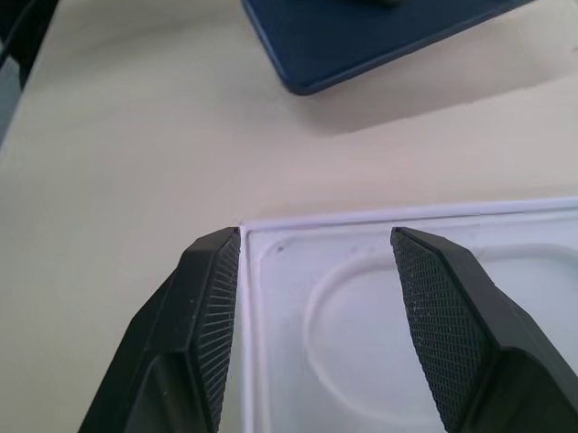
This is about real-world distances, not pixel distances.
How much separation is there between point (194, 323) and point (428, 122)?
7.32 inches

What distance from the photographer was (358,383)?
13.5 cm

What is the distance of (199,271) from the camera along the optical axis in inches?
2.81

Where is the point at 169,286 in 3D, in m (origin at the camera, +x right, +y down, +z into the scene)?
(-0.023, 0.013, 0.069)

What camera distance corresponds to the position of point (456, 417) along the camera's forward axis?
2.60 inches

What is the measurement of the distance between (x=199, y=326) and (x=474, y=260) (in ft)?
0.182

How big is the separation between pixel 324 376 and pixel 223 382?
0.245 ft

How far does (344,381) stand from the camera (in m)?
0.136

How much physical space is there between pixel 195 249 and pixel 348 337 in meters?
0.090

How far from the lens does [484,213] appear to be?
0.563 ft

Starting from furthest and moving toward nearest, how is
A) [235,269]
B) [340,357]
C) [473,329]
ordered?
[340,357] > [235,269] > [473,329]

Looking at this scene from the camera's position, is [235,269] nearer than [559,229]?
Yes

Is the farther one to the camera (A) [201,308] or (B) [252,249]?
(B) [252,249]

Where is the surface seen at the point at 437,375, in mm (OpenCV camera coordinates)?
(30, 32, 73)

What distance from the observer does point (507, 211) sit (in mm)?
172

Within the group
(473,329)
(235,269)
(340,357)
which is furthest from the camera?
(340,357)

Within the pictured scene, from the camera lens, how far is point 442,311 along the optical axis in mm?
72

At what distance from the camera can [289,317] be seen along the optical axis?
0.150 m

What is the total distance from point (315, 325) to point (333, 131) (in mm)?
107

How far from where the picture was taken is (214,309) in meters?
0.069

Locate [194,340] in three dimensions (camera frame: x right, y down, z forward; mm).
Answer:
(-16, 20, 59)

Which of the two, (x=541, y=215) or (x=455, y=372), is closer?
(x=455, y=372)

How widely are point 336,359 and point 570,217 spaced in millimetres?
129
